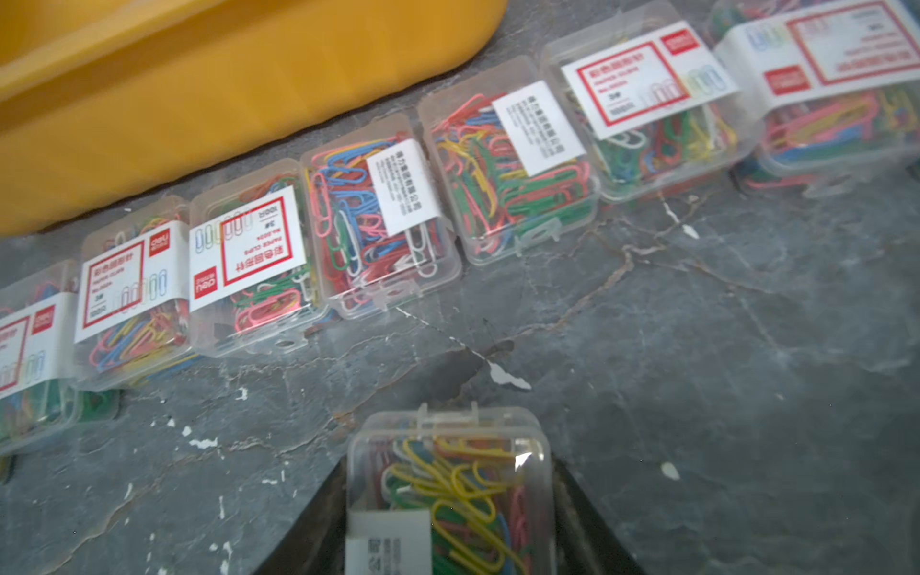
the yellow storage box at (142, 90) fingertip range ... 6.6 in.
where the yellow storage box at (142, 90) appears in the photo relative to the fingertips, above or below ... Above.
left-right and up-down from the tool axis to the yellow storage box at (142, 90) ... Left: 4.6 in / up: 3.8 in.
